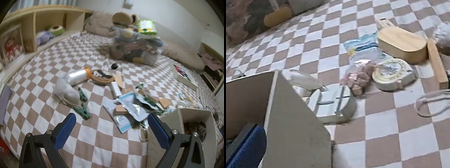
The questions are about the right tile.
### How much is the width of the tape reel at [393, 75]? A rough figure will do.
approx. 5 centimeters

### Where along the depth axis is the white round gadget at [333, 104], counting from the camera? A rough figure will do.
approx. 31 centimeters

### please estimate depth for the wooden case at [402, 44]
A rough figure will do.
approx. 35 centimeters

### From the wooden case at [402, 44], how far is the wood stick at [437, 67]? A rough figure will do.
approx. 7 centimeters

### Camera distance of the wood stick at [437, 67]? A rough figure will do.
approx. 30 centimeters

